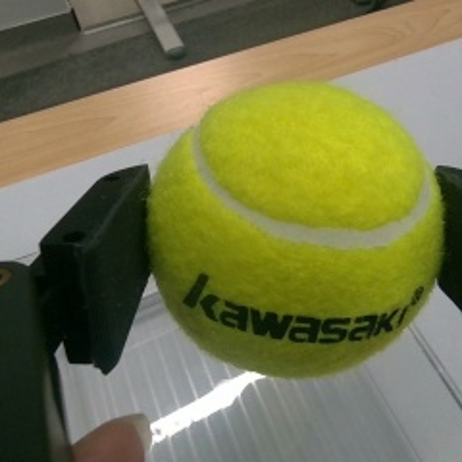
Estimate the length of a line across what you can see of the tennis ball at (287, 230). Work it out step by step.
Actual size: about 6.7 cm
Edges: (149, 230), (441, 230)
Size in the image = 441 - 149 = 292 px
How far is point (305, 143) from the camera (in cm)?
8.7
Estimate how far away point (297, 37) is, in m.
0.444
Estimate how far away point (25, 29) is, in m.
1.615
